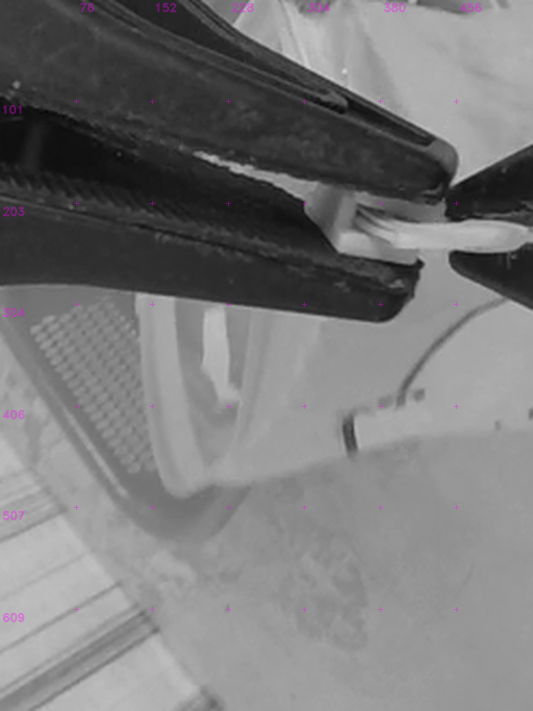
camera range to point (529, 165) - 8cm.
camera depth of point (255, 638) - 63cm.
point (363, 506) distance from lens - 54cm.
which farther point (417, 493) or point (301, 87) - Point (417, 493).
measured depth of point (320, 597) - 58cm.
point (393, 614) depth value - 55cm.
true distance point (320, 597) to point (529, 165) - 54cm.
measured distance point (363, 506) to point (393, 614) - 7cm.
